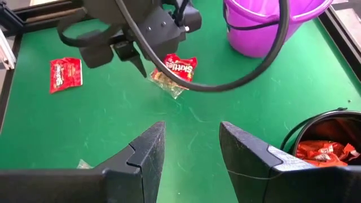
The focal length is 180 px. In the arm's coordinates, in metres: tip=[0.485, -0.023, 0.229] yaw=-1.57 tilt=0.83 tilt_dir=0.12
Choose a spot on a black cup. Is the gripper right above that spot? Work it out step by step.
Black cup: at (324, 140)
Where the gripper would land: (203, 170)
Offset right in the image ≈ 0.179 m
Offset up in the image ≈ 0.034 m
Image right, in the arm's axes = (cos(yaw), sin(yaw)) = (cos(-1.57), sin(-1.57)) = (0.001, -1.000)
Image up, in the arm's axes = (-sin(yaw), cos(yaw)) = (1.000, 0.001)
Move = offset right * image right + offset up * image up = 0.179 * (0.001, -1.000) + 0.034 * (1.000, 0.001) = (0.034, -0.179) m
Goal = tip + move = (0.485, -0.023) + (0.034, -0.179) = (0.519, -0.202) m
Distance to move = sqrt(0.034^2 + (-0.179)^2) = 0.182 m
Lined up (within 0.02 m)? 0.182 >= 0.02, so no
